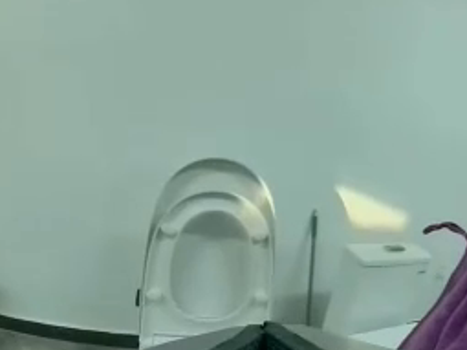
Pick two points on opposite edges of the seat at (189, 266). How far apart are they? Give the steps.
Physical size ≈ 36.6 cm
Opposite edges: (145, 266), (271, 266)
Size in pixels = 271 - 145 = 126 px
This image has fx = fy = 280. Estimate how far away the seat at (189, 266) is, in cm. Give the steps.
Depth = focal length * physical size / size in pixels = 280 * 36.6 / 126 = 81.3 cm
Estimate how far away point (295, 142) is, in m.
1.135
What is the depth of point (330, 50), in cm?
108.3
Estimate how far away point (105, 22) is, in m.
0.890
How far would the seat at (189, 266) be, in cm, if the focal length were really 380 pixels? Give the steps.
Depth = focal length * physical size / size in pixels = 380 * 36.6 / 126 = 110.4 cm
